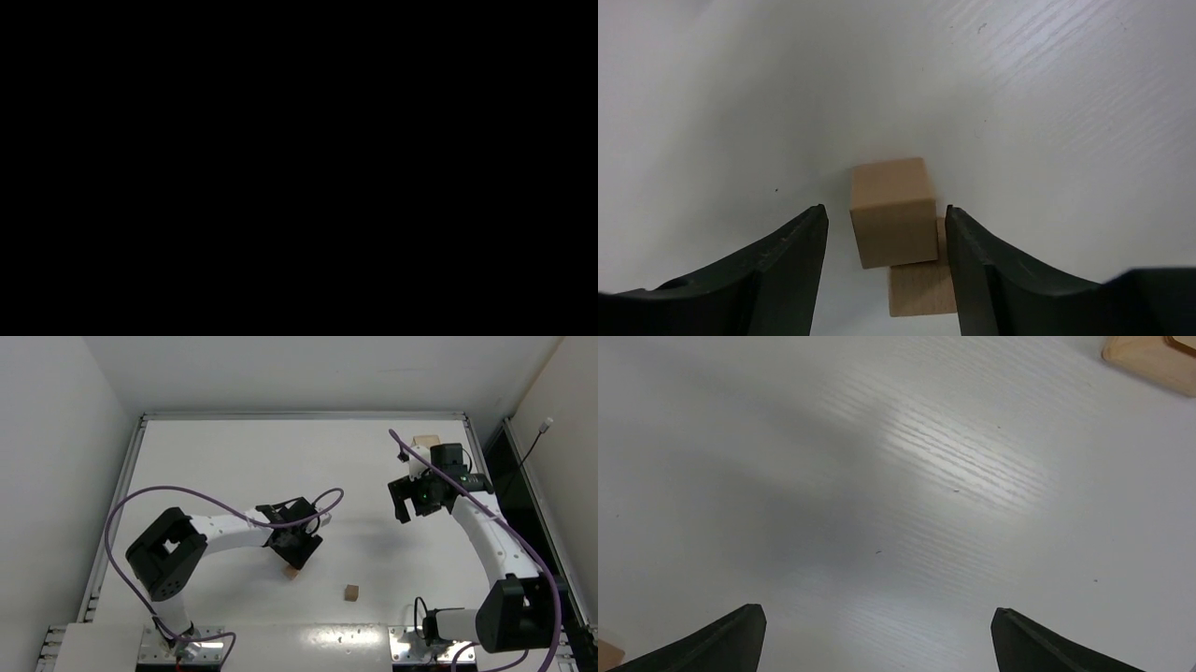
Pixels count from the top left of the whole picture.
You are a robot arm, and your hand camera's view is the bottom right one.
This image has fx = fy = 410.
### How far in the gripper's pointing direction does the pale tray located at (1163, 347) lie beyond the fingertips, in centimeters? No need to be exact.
Approx. 13 cm.

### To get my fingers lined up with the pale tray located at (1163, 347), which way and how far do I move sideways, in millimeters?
From here, 143 mm to the right.

